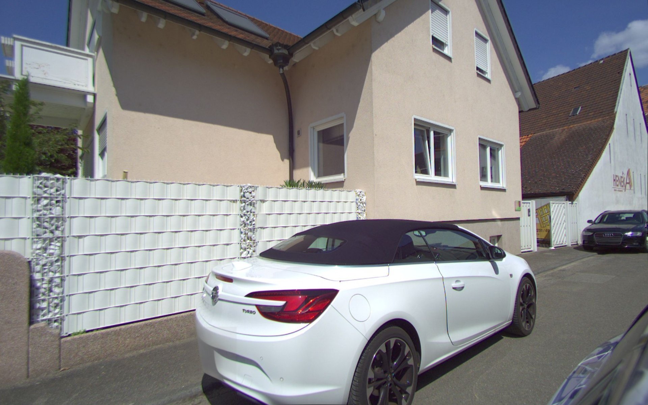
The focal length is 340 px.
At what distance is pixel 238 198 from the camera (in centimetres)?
488

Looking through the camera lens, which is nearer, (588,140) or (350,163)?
(350,163)

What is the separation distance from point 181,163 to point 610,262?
37.5 ft

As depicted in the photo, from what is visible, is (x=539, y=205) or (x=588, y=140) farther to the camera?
(x=588, y=140)

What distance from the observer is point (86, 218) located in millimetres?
3720

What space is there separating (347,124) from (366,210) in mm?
1843

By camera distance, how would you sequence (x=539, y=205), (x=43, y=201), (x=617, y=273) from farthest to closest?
(x=539, y=205) → (x=617, y=273) → (x=43, y=201)

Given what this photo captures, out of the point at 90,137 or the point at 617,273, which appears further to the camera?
the point at 617,273

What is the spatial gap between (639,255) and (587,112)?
12.5 metres

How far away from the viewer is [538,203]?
14882 mm

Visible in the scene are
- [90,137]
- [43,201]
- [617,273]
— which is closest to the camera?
[43,201]

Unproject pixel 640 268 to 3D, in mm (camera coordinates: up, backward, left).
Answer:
(-1626, -8070, -7725)

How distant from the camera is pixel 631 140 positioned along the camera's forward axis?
19.3 m

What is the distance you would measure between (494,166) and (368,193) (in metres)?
6.34

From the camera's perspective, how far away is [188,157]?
7006 millimetres

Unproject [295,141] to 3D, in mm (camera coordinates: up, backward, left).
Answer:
(1412, -8582, 618)

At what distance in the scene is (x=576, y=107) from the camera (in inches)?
804

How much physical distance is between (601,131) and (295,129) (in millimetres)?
17149

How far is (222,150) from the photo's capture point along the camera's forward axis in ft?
24.6

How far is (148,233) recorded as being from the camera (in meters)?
4.12

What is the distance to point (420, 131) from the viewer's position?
27.1 feet

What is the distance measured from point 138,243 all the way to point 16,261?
1094 mm

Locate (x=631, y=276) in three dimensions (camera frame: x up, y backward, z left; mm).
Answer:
(-1620, -7272, -6774)
